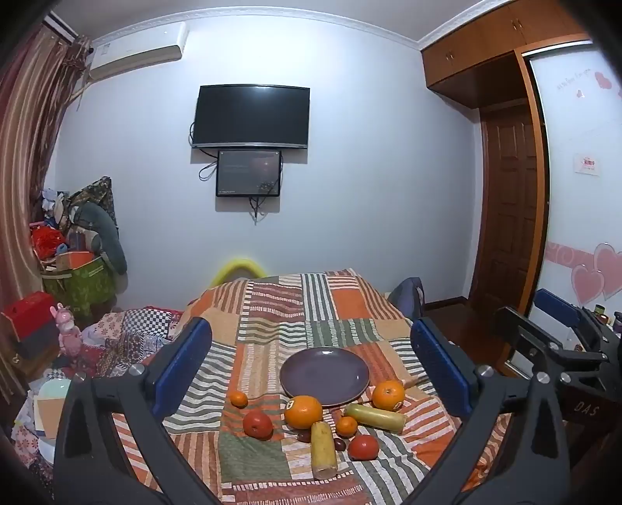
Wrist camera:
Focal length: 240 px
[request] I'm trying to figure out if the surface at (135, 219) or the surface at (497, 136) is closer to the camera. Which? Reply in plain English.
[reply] Should be the surface at (135, 219).
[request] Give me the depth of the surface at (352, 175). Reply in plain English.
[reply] Looks like 1.60 m.
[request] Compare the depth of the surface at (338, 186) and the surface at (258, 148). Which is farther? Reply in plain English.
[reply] The surface at (338, 186), I'd say.
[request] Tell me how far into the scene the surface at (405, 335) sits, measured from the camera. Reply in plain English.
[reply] 0.67 m from the camera.
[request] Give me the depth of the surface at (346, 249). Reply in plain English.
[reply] 1.71 m or so.
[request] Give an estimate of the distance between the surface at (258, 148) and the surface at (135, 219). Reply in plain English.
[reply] They're about 0.97 m apart.
